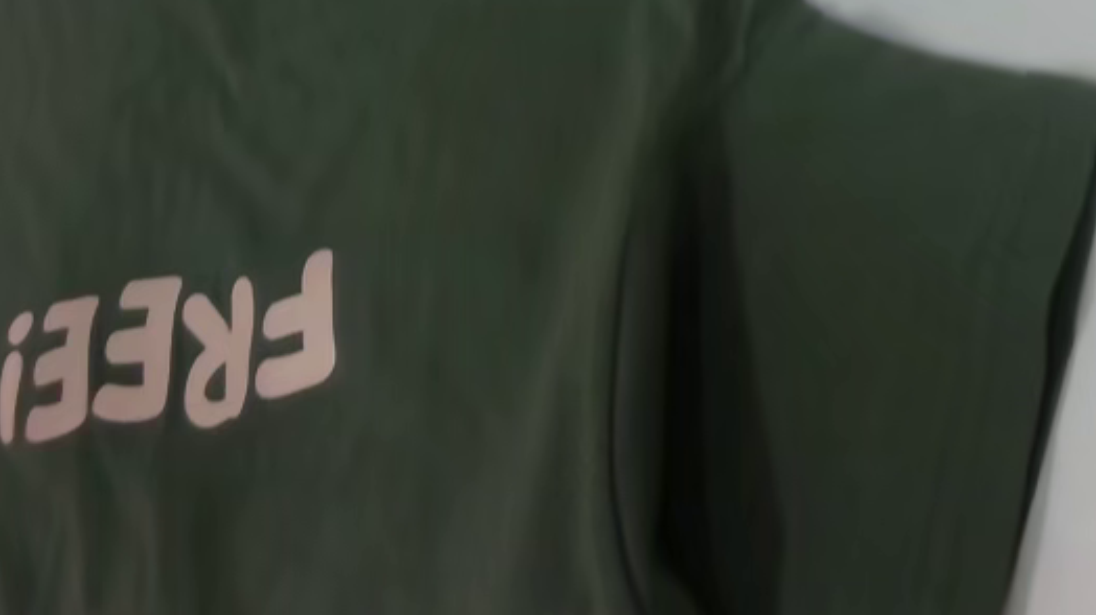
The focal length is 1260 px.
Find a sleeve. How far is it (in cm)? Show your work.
Location: (887, 206)
Edge pixels: (674, 335), (1050, 408)
Size in the image = sqrt((1050 - 674)**2 + (408 - 335)**2) = 383 px
Physical size ~ 10.1 cm
Depth = focal length * physical size / size in the image = 1260 * 10.1 / 383 = 33.2 cm
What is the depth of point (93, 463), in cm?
45.8
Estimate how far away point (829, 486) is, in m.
0.31
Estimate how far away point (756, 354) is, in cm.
33.3
